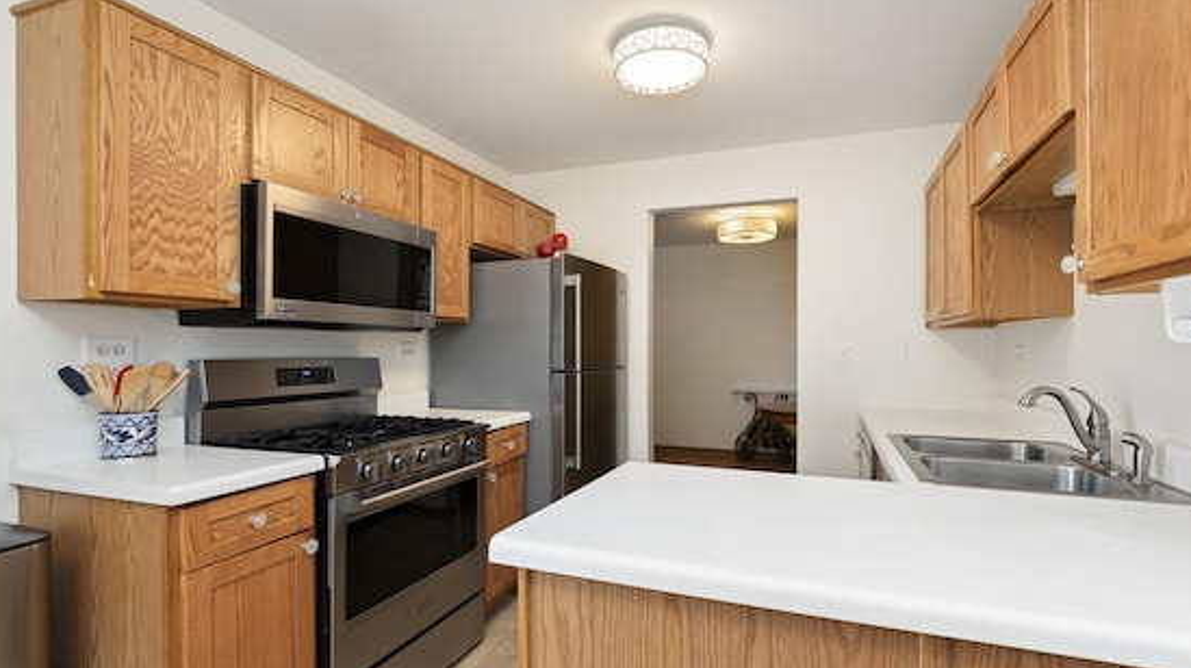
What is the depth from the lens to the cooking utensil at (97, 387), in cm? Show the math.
Edges: (97, 363), (106, 412)
Actual size parallel to the image plane ≈ 13.4 cm
Size in the image = √((106 − 97)² + (412 − 363)²) = 50 px
Focal length ≈ 570 px
Distance from the camera = focal length × actual size ÷ size in the image = 570 × 13.4 ÷ 50 = 152.8 cm
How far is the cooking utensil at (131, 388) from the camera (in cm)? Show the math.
Edges: (136, 365), (130, 412)
Actual size parallel to the image plane ≈ 13.1 cm
Size in the image = √((136 − 130)² + (412 − 365)²) = 47 px
Distance from the camera = focal length × actual size ÷ size in the image = 570 × 13.1 ÷ 47 = 158.9 cm
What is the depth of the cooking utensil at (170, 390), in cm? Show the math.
Edges: (189, 368), (149, 411)
Actual size parallel to the image plane ≈ 16.6 cm
Size in the image = √((189 − 149)² + (411 − 368)²) = 59 px
Distance from the camera = focal length × actual size ÷ size in the image = 570 × 16.6 ÷ 59 = 160.4 cm
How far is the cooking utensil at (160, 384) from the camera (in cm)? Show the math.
Edges: (167, 360), (152, 407)
Actual size parallel to the image plane ≈ 14.1 cm
Size in the image = √((167 − 152)² + (407 − 360)²) = 49 px
Distance from the camera = focal length × actual size ÷ size in the image = 570 × 14.1 ÷ 49 = 164.0 cm
